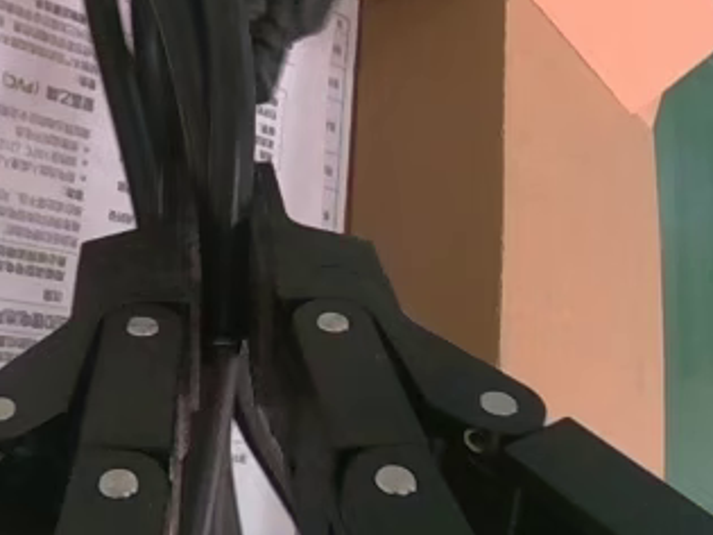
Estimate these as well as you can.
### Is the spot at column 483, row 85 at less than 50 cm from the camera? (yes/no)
Yes.

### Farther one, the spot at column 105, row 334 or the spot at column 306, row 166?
The spot at column 306, row 166.

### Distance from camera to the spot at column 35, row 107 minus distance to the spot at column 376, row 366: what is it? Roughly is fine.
12 cm.

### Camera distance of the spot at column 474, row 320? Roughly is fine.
29 cm.

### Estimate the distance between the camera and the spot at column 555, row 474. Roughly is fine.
10 cm.

